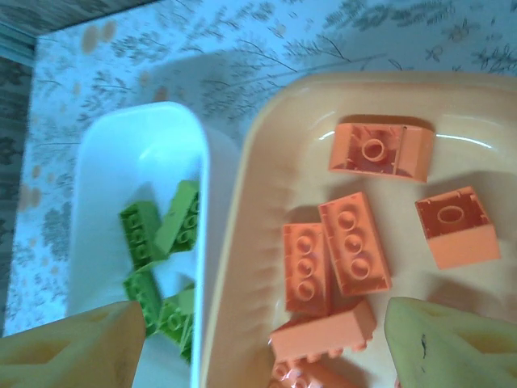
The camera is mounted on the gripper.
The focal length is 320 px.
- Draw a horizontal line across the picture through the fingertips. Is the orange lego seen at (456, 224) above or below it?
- Above
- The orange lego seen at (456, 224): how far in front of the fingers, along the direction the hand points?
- Approx. 7.6 centimeters
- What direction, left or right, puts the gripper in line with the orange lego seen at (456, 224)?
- Right
